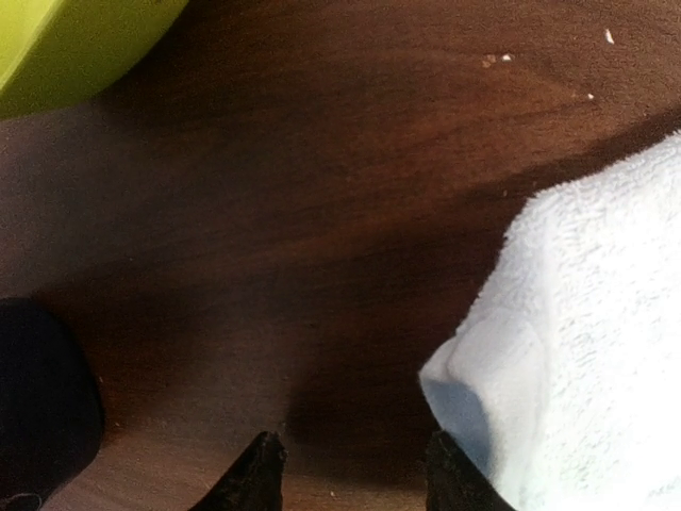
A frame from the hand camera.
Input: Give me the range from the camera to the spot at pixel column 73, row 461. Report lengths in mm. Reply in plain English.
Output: The spot at pixel column 73, row 461 lies at roughly 94 mm from the camera.
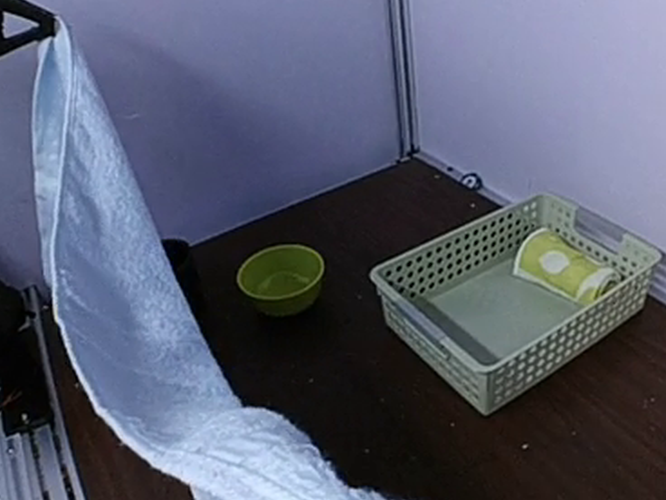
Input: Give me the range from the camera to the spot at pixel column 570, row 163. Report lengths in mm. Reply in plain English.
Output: The spot at pixel column 570, row 163 lies at roughly 803 mm from the camera.
